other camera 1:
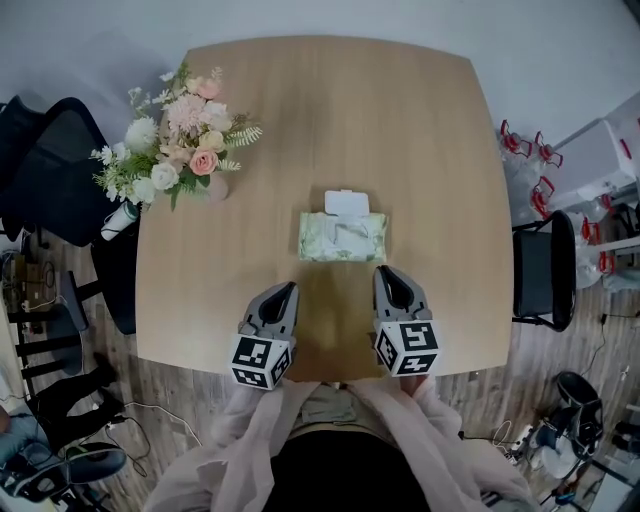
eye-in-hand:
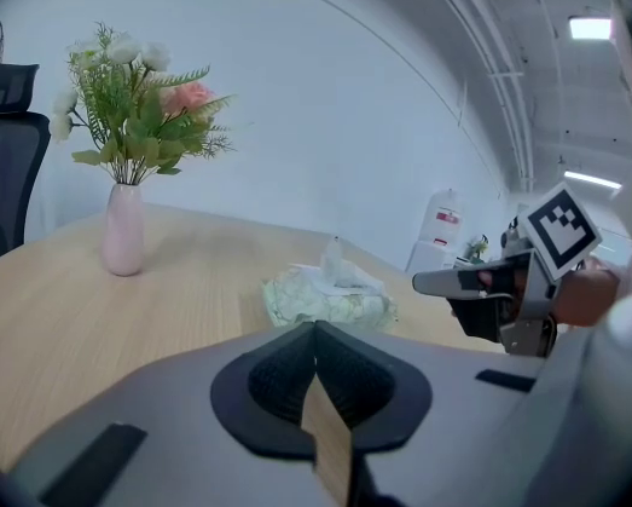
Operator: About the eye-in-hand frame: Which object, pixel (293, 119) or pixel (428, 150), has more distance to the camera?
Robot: Pixel (428, 150).
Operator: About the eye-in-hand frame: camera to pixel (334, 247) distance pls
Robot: ~0.209 metres.
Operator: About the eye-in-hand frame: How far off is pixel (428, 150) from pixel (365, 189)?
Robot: ~0.750 metres.
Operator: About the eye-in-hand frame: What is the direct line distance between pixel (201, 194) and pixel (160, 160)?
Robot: ~0.562 metres.
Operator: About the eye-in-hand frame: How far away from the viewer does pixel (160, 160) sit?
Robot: ~0.170 metres.
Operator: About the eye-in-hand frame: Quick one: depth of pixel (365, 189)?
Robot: ~1.016 metres.
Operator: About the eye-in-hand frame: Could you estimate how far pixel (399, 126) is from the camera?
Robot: ~0.975 metres.
